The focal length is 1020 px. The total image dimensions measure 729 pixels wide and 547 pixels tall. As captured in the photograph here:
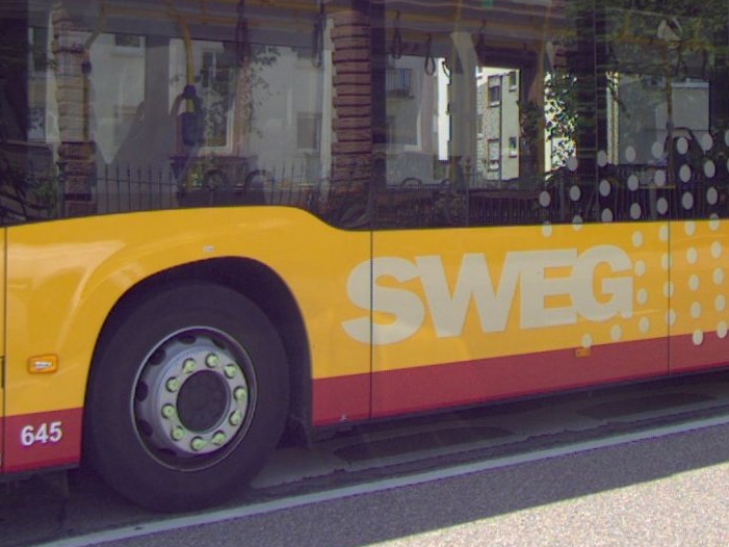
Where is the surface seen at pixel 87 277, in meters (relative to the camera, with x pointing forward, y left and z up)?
(4.00, 1.09, -0.02)

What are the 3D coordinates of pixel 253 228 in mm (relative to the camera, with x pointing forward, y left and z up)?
(4444, 488, 187)

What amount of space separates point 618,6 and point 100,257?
14.0ft

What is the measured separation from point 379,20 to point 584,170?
1.76 meters

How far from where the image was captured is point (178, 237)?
423cm

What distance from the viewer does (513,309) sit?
5.37 meters

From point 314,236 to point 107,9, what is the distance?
2.62 meters

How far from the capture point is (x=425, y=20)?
757cm

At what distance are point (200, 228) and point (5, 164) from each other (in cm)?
84

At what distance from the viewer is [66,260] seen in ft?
13.0

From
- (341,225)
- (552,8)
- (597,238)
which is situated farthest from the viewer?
(552,8)

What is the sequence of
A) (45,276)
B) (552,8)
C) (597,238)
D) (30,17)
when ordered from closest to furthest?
1. (45,276)
2. (597,238)
3. (30,17)
4. (552,8)

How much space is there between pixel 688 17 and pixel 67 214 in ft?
16.6

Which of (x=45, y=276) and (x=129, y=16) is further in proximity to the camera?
(x=129, y=16)

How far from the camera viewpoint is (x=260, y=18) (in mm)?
6946

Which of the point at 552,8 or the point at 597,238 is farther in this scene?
the point at 552,8

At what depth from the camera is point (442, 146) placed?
6.07 meters

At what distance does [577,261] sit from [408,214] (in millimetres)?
1136

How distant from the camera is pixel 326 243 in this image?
467 cm

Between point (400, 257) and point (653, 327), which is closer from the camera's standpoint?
point (400, 257)

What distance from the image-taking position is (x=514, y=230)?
535cm

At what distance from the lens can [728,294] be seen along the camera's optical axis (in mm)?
6395

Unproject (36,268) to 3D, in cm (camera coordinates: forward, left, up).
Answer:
(389, 126, 2)
